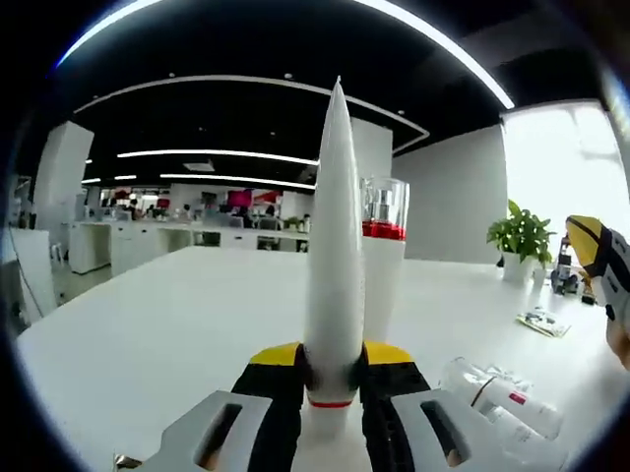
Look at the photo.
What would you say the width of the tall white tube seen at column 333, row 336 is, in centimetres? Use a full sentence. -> The breadth of the tall white tube seen at column 333, row 336 is about 2.2 centimetres.
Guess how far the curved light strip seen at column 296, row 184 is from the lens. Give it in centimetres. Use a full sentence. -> The curved light strip seen at column 296, row 184 lies at roughly 507.6 centimetres from the camera.
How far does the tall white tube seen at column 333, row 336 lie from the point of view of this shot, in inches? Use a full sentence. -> The depth of the tall white tube seen at column 333, row 336 is 3.4 inches.
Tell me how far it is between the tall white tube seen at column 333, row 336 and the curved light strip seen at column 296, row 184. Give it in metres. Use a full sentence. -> The vector from the tall white tube seen at column 333, row 336 to the curved light strip seen at column 296, row 184 has a length of 5.308 metres.
